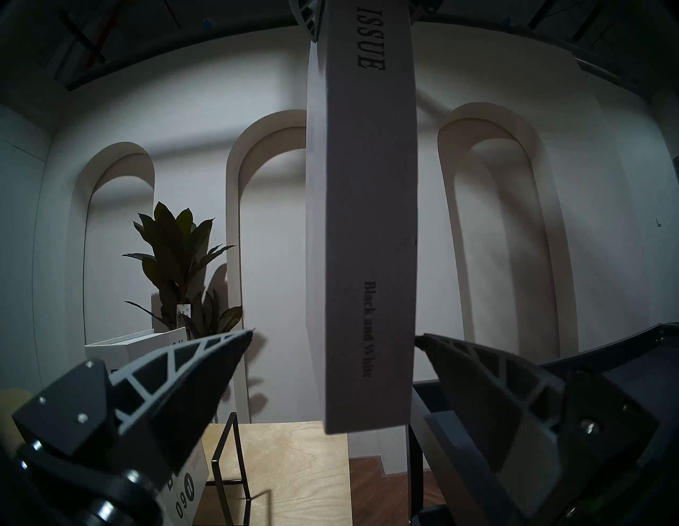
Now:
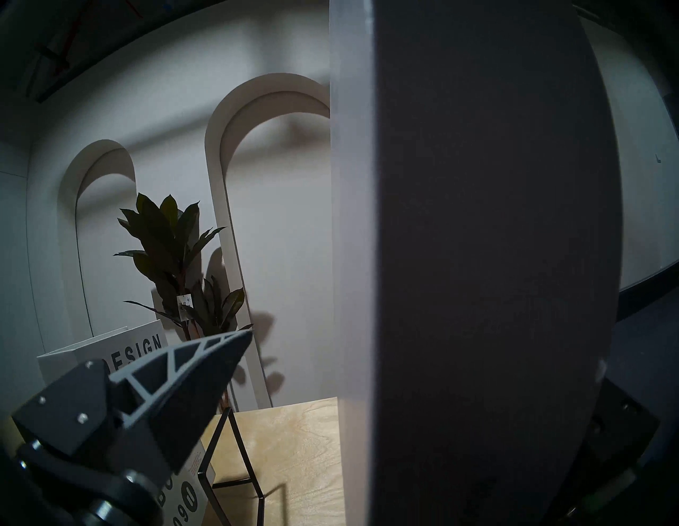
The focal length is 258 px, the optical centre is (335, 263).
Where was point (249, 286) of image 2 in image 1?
[246, 306]
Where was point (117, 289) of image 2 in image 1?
[116, 288]
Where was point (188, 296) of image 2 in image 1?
[187, 306]
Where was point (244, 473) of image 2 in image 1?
[236, 475]
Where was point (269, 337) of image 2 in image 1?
[258, 357]
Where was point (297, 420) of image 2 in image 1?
[285, 437]
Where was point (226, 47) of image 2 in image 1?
[259, 76]
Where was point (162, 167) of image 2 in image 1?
[183, 179]
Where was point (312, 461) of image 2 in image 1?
[297, 474]
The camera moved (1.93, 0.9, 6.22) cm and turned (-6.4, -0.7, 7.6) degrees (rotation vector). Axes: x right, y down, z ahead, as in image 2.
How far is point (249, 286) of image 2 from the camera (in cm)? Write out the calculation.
In image 1: (246, 306)
Lens distortion: small
Without the rotation = (246, 306) rotated by (6.4, 0.7, -7.6) degrees = (255, 288)
Shift in x = 255 - 249 = 6 px, too small to triangulate
Depth by eye: about 157.4 cm
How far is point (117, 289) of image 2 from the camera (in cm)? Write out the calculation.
In image 1: (116, 288)
Lens distortion: too large to triangulate
Depth by eye: about 159.5 cm
